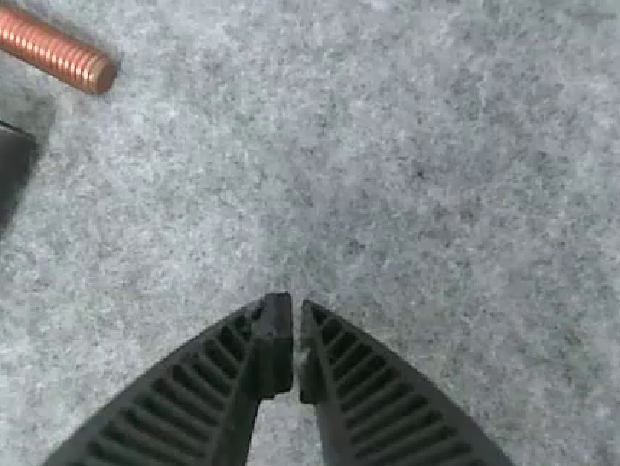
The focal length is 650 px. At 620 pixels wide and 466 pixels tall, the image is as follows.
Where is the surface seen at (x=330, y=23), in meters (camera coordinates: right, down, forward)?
(0.004, -0.045, 0.138)

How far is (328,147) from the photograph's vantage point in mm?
137

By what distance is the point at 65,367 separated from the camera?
144 mm

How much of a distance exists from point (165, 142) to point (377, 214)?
4.9 centimetres

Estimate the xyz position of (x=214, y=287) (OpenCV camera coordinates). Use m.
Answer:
(-0.020, 0.012, 0.140)

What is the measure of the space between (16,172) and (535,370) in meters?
0.118

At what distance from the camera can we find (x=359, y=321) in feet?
0.444

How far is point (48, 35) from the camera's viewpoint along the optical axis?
14.2 centimetres

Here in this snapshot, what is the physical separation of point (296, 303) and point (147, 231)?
3.6 cm

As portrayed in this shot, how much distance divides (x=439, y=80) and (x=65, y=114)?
0.271 ft

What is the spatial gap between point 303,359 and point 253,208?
3.5 centimetres

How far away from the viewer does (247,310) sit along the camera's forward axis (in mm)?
122

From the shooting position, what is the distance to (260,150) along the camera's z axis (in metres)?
0.140

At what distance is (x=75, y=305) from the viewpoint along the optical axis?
14.5 centimetres

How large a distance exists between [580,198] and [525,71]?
1.12 inches

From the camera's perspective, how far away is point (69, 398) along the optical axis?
0.472ft

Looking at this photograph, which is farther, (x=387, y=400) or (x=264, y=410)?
(x=264, y=410)

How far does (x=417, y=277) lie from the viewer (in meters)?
0.134

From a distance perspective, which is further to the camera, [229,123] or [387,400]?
[229,123]

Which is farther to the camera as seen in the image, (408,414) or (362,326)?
(362,326)

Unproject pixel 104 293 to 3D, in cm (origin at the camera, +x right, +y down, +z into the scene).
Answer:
(-4.4, 1.3, 14.4)
